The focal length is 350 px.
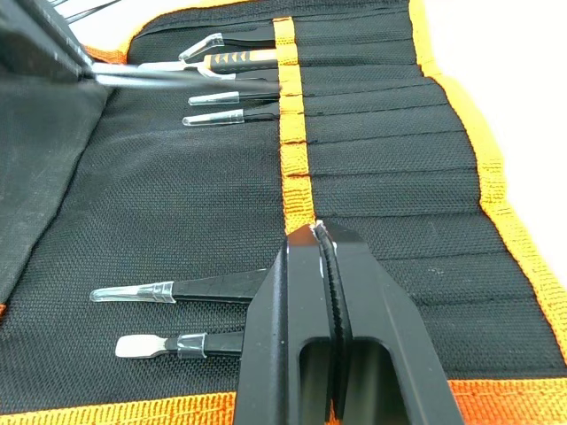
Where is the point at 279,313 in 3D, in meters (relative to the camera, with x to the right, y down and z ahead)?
(-0.001, 0.019, 0.063)

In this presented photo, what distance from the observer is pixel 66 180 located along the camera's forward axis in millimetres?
139

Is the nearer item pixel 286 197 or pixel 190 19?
pixel 286 197

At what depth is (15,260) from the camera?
11.4cm

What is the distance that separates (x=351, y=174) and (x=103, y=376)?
98mm

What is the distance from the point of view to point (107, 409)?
8.8 centimetres

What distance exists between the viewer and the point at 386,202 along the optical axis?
0.386ft

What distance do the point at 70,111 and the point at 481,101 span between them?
18.1cm

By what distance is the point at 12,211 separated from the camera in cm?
12.5

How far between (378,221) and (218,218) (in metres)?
0.054

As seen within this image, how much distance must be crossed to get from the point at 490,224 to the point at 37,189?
0.164 m

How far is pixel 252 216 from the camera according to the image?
0.121m

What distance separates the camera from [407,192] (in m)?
0.118

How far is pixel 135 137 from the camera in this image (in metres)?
0.149

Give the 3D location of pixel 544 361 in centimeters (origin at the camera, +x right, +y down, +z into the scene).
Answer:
(6.4, 3.8, 8.5)

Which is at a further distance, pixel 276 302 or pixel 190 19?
pixel 190 19

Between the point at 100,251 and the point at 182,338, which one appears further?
the point at 100,251

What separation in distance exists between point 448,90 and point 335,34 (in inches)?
2.82

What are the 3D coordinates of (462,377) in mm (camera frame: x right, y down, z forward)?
(44, 41, 84)

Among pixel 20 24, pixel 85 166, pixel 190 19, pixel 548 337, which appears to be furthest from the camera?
pixel 190 19

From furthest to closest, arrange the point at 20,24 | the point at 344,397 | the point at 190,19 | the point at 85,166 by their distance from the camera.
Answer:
the point at 190,19 → the point at 85,166 → the point at 20,24 → the point at 344,397

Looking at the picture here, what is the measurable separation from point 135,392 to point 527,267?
0.114 m

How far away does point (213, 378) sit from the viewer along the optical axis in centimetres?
9.1
